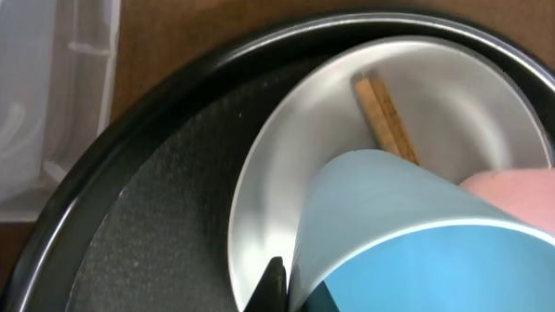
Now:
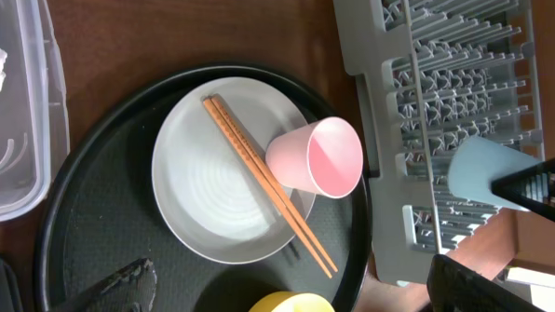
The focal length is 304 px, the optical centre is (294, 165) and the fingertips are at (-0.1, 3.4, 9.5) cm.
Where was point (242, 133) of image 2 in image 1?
[417, 157]
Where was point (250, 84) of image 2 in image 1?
[452, 60]
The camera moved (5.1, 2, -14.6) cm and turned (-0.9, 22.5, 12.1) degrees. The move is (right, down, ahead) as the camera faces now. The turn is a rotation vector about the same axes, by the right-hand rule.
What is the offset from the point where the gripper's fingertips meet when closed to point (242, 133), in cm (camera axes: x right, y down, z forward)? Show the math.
Same point in image 1: (417, 157)
Lens distortion: small
Without the rotation = (417, 157) rotated by (0.9, -22.5, -12.1) degrees = (288, 141)
Disparity in x = 288 - 242 = 46 px
Pixels from centre = 288 - 294 = -6 px
Depth = (focal length × move right - pixels from centre × move ahead) / disparity = (304 × 5.1 - (-6) × (-14.6)) / 46 = (1550.4 - 87.6) / 46 = 1462.8 / 46 = 31.8 cm
Right of the camera = (x - centre x) × depth / focal length = (242 - 294) × 31.8 / 304 = -5.4 cm
Down from the camera = (y - centre y) × depth / focal length = (133 - 165) × 31.8 / 304 = -3.3 cm
From the fingertips = (right, down, depth) - fingertips = (-5.4, -3.3, 31.8) - (-0.1, 3.4, 9.5) = (-5.3, -6.7, 22.3) cm
Between the fingers? no
